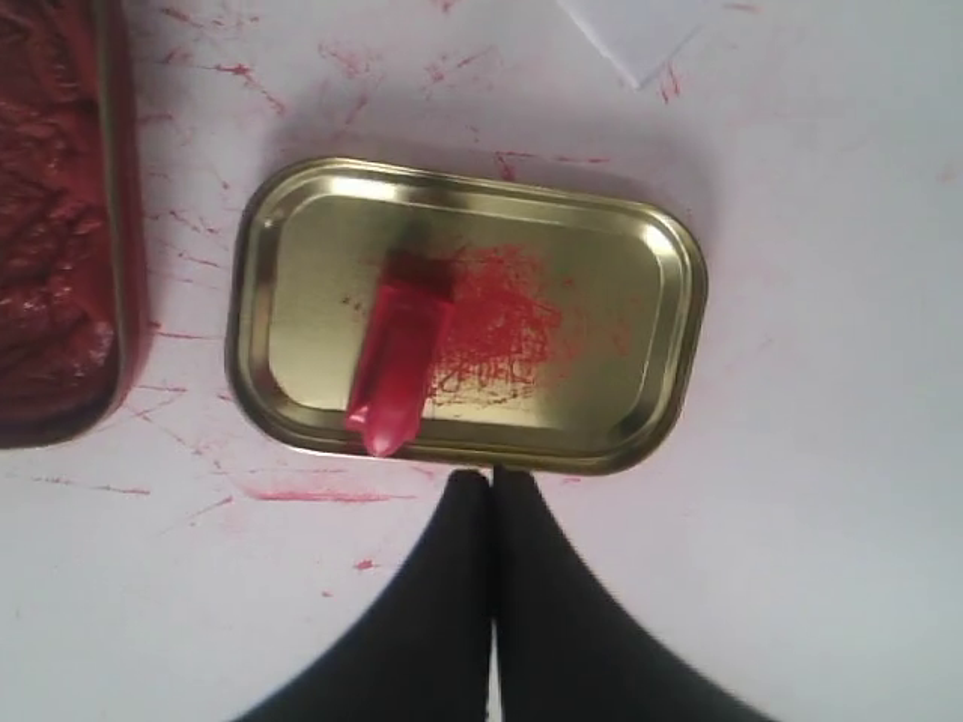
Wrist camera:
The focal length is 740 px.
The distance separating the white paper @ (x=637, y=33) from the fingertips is 15.4 cm.
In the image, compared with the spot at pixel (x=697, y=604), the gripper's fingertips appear higher.
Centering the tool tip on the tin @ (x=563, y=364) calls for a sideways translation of 2.5 cm right.
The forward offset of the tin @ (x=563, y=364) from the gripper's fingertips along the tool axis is 11.1 cm.
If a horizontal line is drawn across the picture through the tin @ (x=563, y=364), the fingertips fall below it.
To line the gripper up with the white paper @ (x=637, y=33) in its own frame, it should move 4.3 cm right and 7.6 cm up.
